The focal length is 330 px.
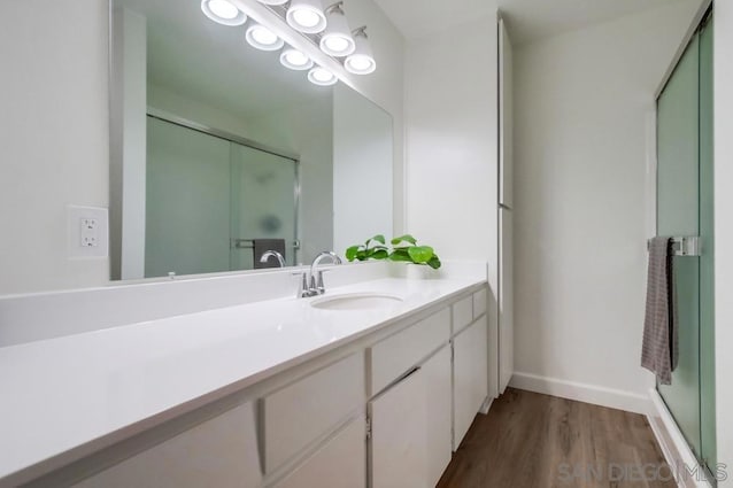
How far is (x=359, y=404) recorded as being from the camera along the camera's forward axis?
2.63 feet

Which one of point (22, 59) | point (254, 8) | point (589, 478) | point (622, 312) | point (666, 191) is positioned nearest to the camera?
point (22, 59)

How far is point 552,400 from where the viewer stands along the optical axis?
2.10 meters

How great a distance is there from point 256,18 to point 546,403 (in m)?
2.54

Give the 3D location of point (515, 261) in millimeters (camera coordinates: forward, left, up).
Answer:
(2308, -1057, -123)

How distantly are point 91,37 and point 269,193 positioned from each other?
2.12ft

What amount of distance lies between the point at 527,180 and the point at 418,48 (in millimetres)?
1181

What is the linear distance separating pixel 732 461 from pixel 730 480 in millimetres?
60

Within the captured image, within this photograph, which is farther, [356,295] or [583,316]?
[583,316]

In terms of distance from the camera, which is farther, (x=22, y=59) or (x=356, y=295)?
(x=356, y=295)

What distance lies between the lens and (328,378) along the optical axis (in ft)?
2.28

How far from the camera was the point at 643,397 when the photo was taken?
1.92 metres

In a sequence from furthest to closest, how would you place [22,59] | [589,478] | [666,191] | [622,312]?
[622,312] → [666,191] → [589,478] → [22,59]

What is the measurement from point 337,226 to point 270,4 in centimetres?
95

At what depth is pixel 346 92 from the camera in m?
1.72

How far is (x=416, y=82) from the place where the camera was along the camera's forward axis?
2.22 metres

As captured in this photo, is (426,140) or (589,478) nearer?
(589,478)

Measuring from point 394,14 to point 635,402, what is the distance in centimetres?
276

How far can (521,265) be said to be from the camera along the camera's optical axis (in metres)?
2.29

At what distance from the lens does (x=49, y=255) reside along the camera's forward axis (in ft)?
2.34

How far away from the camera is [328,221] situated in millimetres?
1620

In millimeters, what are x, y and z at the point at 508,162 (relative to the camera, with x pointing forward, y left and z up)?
(2091, -914, 524)

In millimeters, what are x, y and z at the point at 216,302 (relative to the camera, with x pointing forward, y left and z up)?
(1020, 470, -184)
